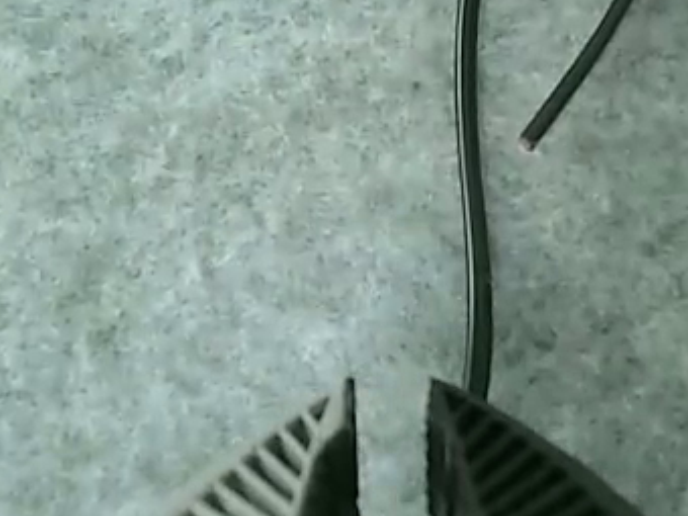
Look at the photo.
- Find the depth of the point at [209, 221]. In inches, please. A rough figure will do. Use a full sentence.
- From the viewpoint of this photo, the point at [209, 221] is 7 in away.
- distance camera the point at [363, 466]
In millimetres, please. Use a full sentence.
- Relative to the camera, the point at [363, 466] sits at a depth of 158 mm.
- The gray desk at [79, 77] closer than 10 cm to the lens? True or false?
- false
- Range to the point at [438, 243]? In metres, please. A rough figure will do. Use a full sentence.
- The distance from the camera to the point at [438, 243] is 0.16 m.
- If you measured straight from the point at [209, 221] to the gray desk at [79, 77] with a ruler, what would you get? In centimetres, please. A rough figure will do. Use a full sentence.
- The segment joining the point at [209, 221] and the gray desk at [79, 77] has a length of 4 cm.
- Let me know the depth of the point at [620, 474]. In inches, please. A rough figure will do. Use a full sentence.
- Seen from the camera, the point at [620, 474] lies at a depth of 6 in.
